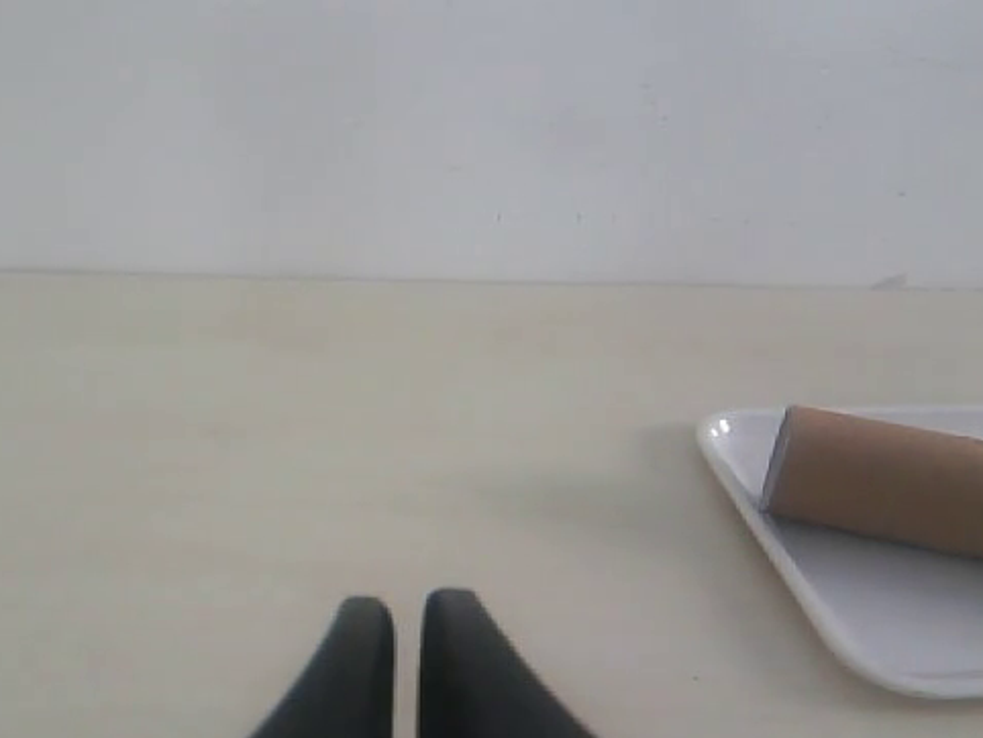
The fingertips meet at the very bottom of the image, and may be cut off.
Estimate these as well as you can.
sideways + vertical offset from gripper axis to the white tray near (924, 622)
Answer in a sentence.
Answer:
To line the gripper up with the white tray near (924, 622) in its own frame, it should move 20.1 centimeters to the right and 13.2 centimeters down.
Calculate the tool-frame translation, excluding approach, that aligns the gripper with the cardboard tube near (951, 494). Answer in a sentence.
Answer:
It's 21.8 centimeters to the right and 9.0 centimeters down.
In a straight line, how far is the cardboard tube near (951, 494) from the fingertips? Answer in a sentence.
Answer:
Distance is 36.1 centimeters.
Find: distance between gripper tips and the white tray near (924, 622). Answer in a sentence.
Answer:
I'd put it at 34.3 centimeters.
